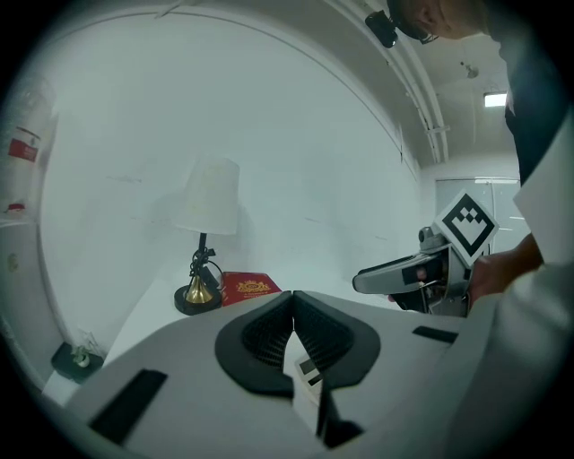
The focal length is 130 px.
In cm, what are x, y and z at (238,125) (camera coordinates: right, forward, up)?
(-18.8, 41.4, 38.5)

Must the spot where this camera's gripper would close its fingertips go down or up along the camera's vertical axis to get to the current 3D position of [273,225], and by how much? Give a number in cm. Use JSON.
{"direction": "up", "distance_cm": 6.5}

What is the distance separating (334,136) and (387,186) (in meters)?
0.71

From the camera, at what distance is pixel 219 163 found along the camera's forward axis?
0.26 meters

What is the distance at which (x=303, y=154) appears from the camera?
56.7 cm

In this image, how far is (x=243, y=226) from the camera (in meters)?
0.47

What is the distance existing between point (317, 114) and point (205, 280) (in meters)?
0.87

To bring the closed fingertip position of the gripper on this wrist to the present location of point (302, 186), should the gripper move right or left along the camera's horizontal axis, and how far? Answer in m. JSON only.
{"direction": "right", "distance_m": 0.053}

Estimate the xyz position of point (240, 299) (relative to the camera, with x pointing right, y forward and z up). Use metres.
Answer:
(-0.124, 0.317, -0.186)

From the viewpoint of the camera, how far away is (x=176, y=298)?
0.26m

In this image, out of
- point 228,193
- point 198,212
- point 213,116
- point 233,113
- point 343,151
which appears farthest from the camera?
point 343,151

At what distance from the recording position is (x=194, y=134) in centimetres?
34.4

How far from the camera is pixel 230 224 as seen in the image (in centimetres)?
29.2

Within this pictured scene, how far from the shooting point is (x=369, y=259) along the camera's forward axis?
0.93 m

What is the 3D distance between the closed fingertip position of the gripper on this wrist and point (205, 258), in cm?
29.1

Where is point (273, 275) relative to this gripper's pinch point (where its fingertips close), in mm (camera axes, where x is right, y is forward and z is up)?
(-73, 434, -144)

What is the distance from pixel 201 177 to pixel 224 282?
1.001ft

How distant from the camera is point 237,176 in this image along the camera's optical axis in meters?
0.30

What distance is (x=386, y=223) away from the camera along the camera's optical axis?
3.349ft

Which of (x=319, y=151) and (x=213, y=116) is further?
(x=319, y=151)

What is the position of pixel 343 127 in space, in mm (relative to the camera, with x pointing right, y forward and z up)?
(333, 687, 620)

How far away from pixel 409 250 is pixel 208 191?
91.41 inches

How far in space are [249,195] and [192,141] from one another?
0.28 m

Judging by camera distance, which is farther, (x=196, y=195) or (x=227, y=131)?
(x=227, y=131)

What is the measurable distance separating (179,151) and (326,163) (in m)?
0.63

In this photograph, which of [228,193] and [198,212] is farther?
[228,193]

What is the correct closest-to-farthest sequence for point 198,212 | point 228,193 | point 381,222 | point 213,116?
point 198,212
point 228,193
point 213,116
point 381,222
